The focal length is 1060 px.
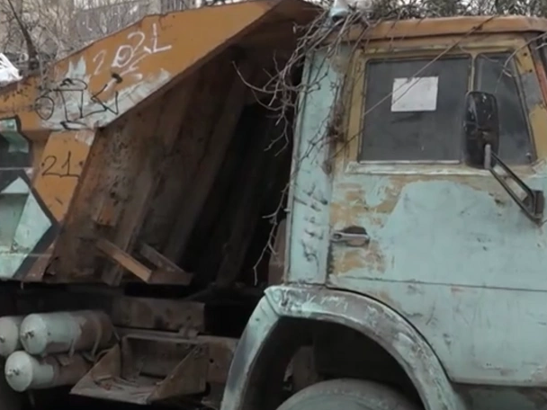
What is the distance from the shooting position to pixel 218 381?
518 cm

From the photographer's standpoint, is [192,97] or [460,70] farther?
[192,97]

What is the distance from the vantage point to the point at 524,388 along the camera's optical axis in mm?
4044

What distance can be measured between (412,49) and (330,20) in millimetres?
402

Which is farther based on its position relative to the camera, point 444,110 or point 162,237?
point 162,237

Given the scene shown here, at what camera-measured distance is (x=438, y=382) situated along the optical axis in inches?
161

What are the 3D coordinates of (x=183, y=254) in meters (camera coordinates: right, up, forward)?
(-0.49, -0.27, 5.80)

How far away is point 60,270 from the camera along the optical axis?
17.4ft

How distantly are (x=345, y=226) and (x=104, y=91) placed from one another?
142 cm

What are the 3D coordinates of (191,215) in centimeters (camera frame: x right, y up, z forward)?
(-44, -6, 572)

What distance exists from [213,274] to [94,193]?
3.27 ft

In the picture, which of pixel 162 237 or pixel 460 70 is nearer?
pixel 460 70

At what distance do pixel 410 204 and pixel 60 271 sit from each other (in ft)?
6.37

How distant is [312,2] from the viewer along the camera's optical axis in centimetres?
471

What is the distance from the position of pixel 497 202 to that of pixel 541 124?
0.35m

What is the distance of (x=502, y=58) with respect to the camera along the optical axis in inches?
165

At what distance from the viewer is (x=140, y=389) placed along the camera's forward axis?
530 cm

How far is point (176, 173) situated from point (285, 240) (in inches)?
42.7

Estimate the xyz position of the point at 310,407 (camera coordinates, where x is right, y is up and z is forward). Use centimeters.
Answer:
(15, -84, 441)

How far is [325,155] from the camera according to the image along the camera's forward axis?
4508 millimetres

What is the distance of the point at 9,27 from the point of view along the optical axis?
25.1ft
